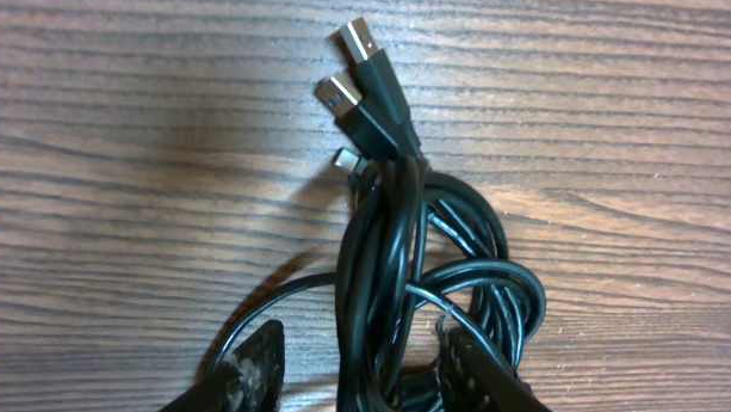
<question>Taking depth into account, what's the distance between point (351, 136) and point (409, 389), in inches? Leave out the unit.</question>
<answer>4.1</answer>
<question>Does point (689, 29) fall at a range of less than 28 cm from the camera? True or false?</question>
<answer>true</answer>
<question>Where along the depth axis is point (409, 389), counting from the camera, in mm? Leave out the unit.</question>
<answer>158</answer>
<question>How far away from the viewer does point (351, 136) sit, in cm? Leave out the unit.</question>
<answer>14.3</answer>
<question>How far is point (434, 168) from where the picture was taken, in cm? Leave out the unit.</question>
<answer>15.6</answer>
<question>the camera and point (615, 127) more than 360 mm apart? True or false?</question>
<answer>false</answer>
